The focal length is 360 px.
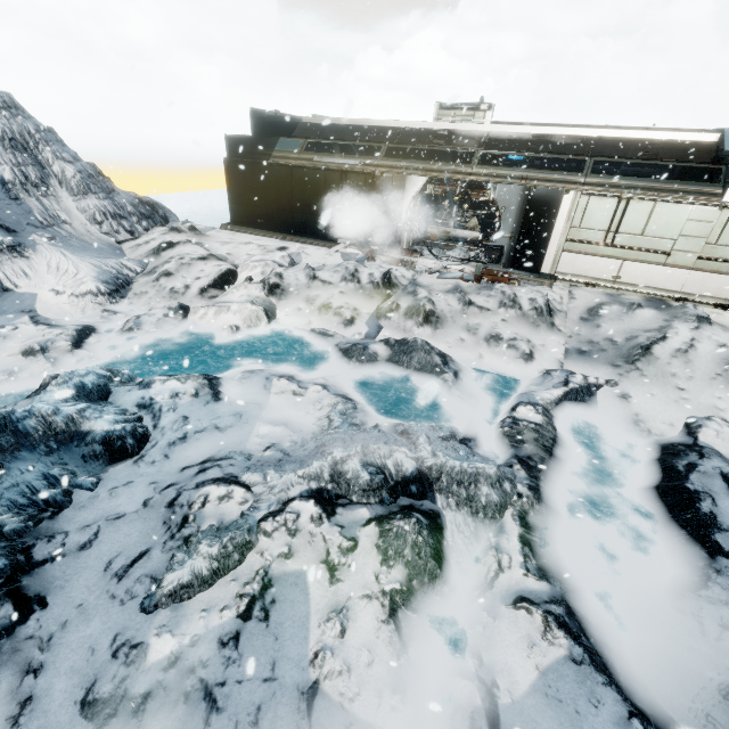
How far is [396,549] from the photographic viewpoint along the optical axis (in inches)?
177

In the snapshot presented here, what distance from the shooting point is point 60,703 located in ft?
10.9

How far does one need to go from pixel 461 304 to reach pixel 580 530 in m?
6.61

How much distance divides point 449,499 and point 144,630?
13.2 feet

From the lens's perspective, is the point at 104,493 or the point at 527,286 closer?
the point at 104,493

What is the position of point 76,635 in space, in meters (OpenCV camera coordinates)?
(-2.98, 2.80, 3.77)

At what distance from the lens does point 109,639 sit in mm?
3727

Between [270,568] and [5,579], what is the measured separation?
112 inches

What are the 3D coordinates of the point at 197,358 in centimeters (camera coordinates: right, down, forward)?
(-428, -16, 934)

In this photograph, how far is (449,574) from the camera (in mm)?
4750

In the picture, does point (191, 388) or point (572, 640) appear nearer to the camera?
point (572, 640)

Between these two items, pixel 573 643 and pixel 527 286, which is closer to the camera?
pixel 573 643

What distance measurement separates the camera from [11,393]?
7.54 m

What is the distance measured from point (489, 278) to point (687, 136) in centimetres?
806

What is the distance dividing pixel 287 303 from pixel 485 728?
33.2 ft

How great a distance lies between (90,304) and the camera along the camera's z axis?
10773 millimetres

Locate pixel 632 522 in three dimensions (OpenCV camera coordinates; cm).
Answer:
(425, 250, 578)

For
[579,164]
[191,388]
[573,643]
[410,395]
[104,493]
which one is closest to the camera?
[573,643]

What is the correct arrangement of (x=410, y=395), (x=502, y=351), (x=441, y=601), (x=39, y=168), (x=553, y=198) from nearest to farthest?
(x=441, y=601) < (x=410, y=395) < (x=502, y=351) < (x=553, y=198) < (x=39, y=168)

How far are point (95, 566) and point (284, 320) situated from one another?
7523 mm

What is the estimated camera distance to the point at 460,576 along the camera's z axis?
15.8ft

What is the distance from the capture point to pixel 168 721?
3.32m

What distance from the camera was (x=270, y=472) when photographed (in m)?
5.47
